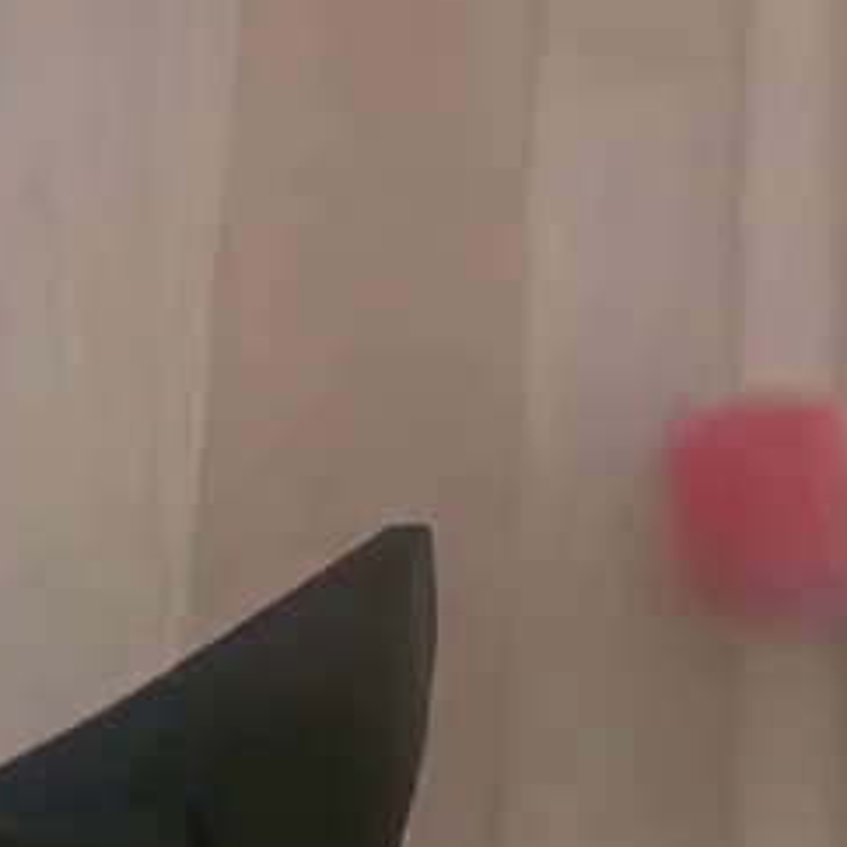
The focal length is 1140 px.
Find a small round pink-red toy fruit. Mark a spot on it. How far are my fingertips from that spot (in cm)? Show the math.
Where the fingertips would meet: pixel (685, 593), depth ≈ 10.9 cm
Small round pink-red toy fruit: pixel (768, 460), depth ≈ 15.8 cm
Forward = object depth - fingertip depth = 15.8 - 10.9 = 4.9 cm
Right of the fingertips ≈ 1.6 cm
Down from the fingertips ≈ -1.0 cm
Straight-line distance = sqrt(forward^2 + right^2 + down^2) = sqrt(4.9^2 + 1.6^2 + (-1.0)^2) = 5.3 cm
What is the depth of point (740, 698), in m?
0.169
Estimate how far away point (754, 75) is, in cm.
18.5
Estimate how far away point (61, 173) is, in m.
0.190
